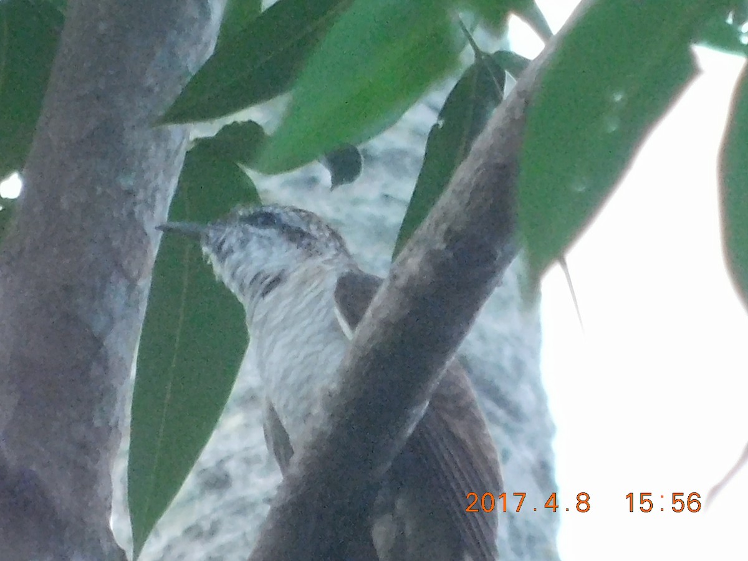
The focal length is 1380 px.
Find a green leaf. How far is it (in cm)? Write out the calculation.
Pixel: (452, 137)
Opposite edges: (393, 258), (498, 52)
Span in pixels = sqrt((498 - 393)^2 + (258 - 52)^2) = 231 px
Actual span: about 7.5 cm
Distance from the camera = focal length * actual span / span in pixels = 1380 * 7.5 / 231 = 44.8 cm
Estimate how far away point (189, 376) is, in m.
0.483
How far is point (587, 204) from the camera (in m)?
0.288
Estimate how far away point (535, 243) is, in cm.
28.6
